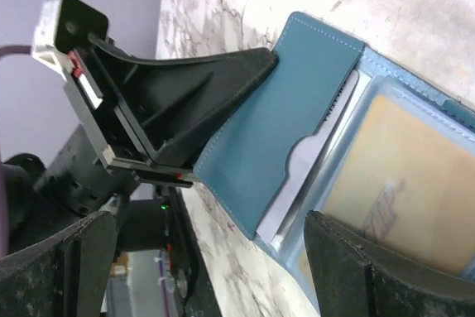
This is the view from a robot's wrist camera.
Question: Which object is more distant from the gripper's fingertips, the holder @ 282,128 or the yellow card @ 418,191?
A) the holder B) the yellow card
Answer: B

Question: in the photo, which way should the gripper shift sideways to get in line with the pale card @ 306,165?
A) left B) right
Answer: B

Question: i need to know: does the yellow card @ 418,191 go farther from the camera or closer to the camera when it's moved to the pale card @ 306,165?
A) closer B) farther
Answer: B

